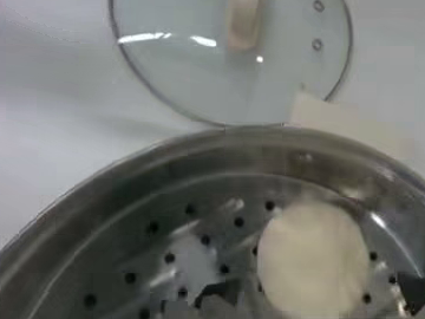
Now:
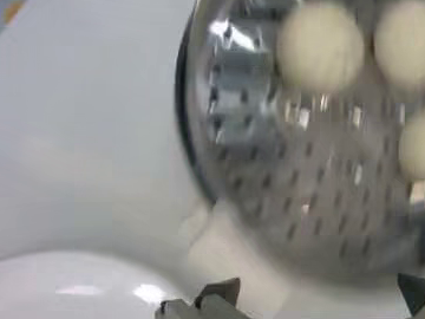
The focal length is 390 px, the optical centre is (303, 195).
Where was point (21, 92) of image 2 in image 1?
out of view
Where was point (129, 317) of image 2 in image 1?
out of view
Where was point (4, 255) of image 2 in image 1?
out of view
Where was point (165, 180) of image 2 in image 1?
out of view
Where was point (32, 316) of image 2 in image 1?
out of view
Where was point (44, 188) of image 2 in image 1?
out of view
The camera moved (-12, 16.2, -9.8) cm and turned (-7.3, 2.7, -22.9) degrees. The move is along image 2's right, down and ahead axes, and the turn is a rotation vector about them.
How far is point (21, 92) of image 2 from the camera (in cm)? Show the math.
Same point in image 1: out of view, so can't triangulate
Depth by eye ≈ 37.9 cm
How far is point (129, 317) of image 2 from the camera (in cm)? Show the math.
Same point in image 1: out of view, so can't triangulate
Depth by eye ≈ 41.6 cm
